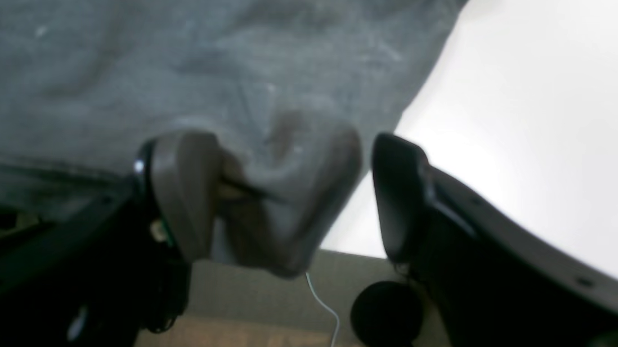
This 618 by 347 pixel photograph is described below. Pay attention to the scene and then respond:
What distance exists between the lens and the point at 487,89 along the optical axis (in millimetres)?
144

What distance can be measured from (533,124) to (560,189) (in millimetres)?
35

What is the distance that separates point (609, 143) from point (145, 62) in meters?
0.212

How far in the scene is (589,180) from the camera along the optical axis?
0.156m

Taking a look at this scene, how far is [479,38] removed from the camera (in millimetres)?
141

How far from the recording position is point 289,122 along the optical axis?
11.2 centimetres

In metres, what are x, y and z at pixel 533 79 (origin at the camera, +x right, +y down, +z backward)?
(0.103, -0.043, -0.146)

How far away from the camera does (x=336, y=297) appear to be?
2.322 ft

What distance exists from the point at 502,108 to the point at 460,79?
25 mm

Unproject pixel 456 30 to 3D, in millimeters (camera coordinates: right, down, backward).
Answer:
(65, -63, -139)

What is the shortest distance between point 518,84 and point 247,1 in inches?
4.93

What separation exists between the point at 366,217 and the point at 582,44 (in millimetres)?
129

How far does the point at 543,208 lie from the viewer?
15.4 centimetres

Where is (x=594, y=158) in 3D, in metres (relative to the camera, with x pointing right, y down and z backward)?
(0.138, -0.007, -0.155)

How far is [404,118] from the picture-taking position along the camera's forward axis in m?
0.137

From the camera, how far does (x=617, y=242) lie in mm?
161

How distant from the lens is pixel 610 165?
156mm

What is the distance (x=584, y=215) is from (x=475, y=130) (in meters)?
0.073
